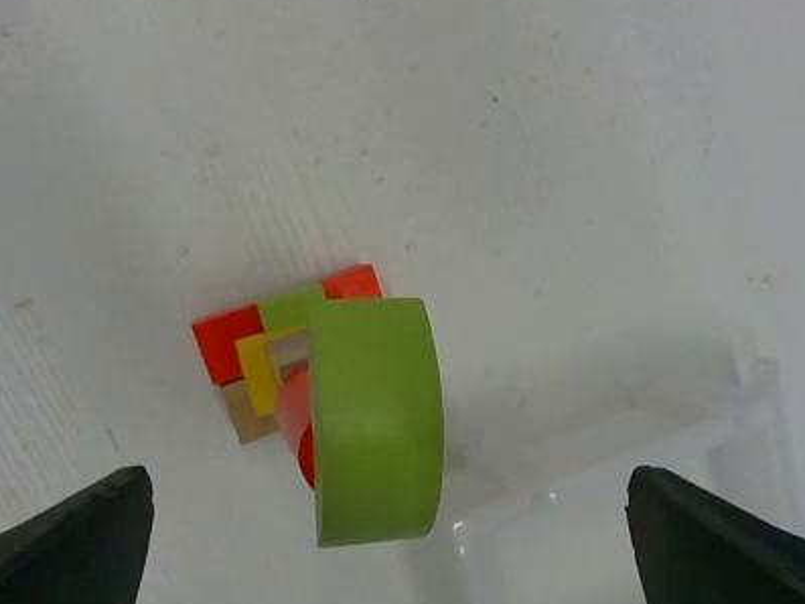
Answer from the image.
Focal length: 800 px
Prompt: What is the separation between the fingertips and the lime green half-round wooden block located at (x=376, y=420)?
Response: about 0.013m

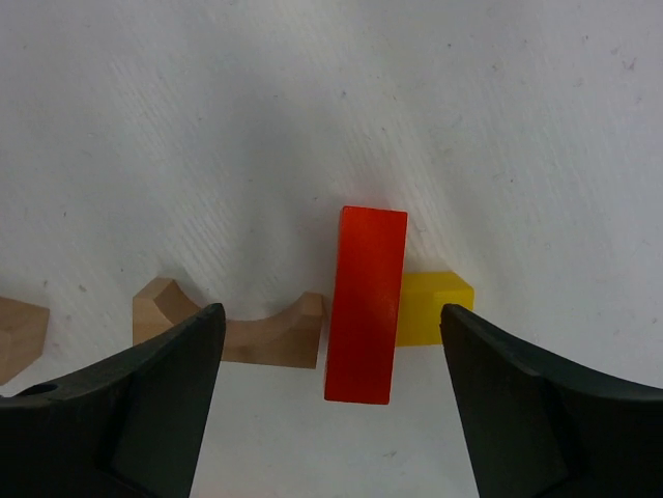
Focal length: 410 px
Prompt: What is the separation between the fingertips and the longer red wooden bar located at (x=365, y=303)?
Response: about 0.011m

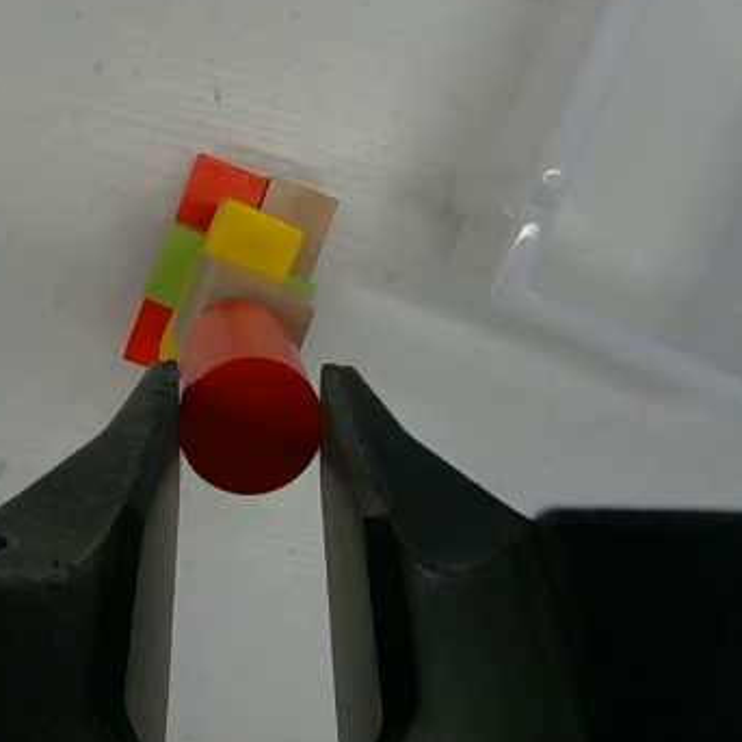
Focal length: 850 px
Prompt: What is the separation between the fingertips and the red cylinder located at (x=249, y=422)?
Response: about 0.016m

